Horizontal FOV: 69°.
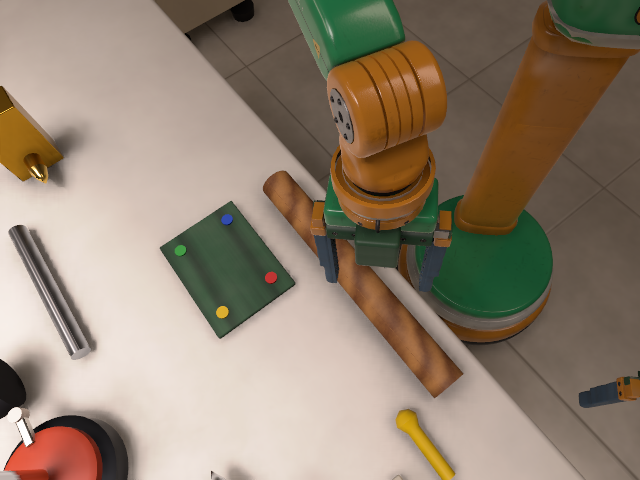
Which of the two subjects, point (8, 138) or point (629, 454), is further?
point (629, 454)

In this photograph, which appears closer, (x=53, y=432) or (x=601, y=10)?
(x=601, y=10)

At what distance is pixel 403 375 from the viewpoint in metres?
0.56

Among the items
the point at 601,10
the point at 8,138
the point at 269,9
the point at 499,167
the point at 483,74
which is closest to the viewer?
the point at 601,10

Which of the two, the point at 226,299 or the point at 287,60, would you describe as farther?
the point at 287,60

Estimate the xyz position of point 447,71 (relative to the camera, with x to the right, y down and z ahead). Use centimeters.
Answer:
(47.6, -63.0, 173.9)

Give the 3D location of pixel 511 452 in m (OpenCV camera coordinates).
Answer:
(0.213, 0.236, 0.517)

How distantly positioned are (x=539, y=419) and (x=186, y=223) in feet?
3.51

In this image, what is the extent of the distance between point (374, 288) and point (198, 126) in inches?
15.51

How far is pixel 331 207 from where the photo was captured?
1.106 ft

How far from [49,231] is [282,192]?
0.35m

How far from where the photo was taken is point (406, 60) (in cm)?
24.2

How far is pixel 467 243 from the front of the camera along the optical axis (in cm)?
122.8

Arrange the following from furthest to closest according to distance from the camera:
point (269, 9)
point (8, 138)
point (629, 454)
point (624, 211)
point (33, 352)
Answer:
point (269, 9) → point (624, 211) → point (629, 454) → point (8, 138) → point (33, 352)

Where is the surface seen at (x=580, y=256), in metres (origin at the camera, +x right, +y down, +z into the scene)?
(0.785, 0.050, 1.403)

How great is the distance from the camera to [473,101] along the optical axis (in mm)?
1673

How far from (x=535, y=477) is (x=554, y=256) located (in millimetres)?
1041

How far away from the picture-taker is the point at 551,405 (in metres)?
1.24

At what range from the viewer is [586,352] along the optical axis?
1285mm

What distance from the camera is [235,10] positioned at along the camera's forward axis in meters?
1.89

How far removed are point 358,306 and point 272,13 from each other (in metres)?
1.71

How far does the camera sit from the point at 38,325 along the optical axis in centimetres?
61.6

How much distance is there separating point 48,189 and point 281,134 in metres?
1.04
